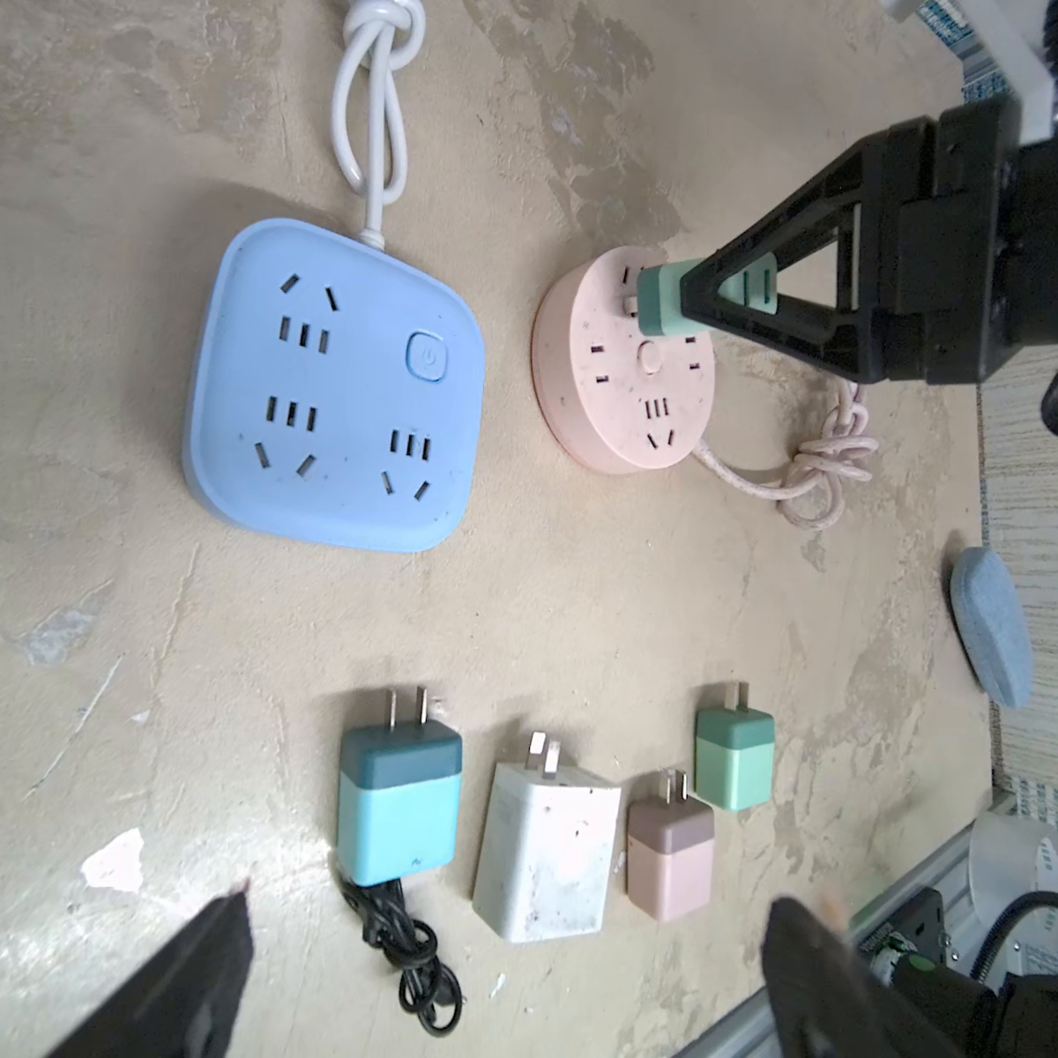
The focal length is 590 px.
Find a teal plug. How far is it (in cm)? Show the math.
Pixel: (398, 799)
Edges: (339, 783), (460, 790)
Apparent size = √((460 − 339)² + (790 − 783)²) = 121 px
Physical size ≈ 4.4 cm
Distance from the camera = focal length × physical size / apparent size = 590 × 4.4 / 121 = 21.5 cm
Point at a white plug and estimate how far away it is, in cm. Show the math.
Pixel: (551, 824)
Edges: (485, 830), (613, 851)
Apparent size = √((613 − 485)² + (851 − 830)²) = 130 px
Physical size ≈ 5.8 cm
Distance from the camera = focal length × physical size / apparent size = 590 × 5.8 / 130 = 26.3 cm
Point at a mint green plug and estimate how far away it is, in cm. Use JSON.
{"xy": [750, 288], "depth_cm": 22.8}
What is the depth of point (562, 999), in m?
0.295
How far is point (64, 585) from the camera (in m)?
0.176
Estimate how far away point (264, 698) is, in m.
0.208
